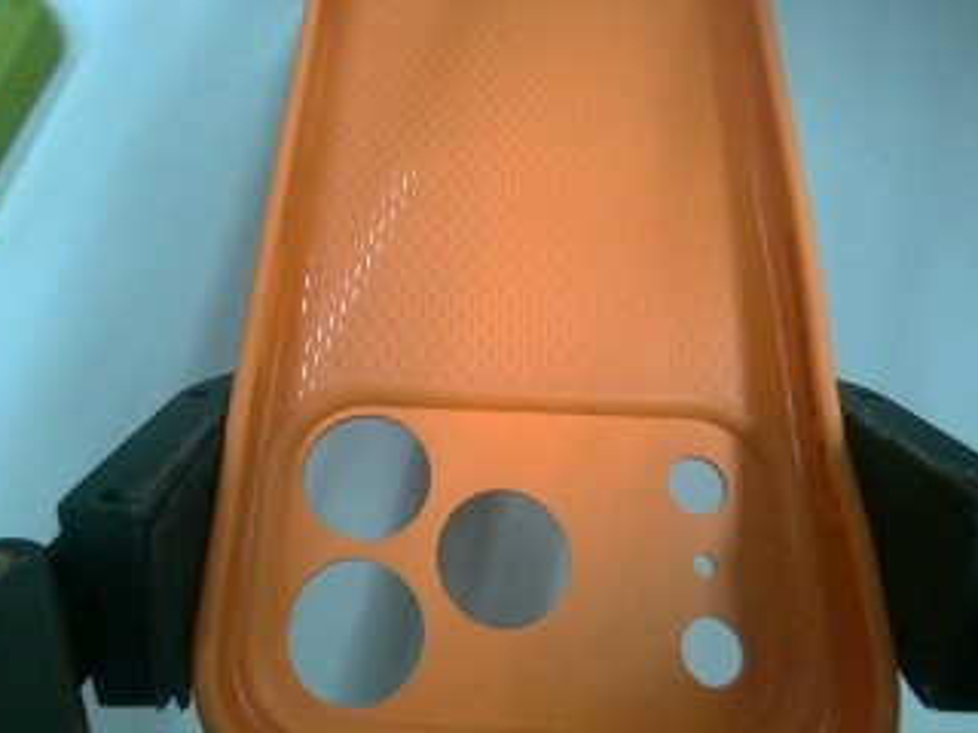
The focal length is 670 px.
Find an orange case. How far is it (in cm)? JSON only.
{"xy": [539, 285], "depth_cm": 8.7}
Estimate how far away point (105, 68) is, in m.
0.18
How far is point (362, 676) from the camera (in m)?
0.14
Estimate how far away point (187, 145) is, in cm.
17.6
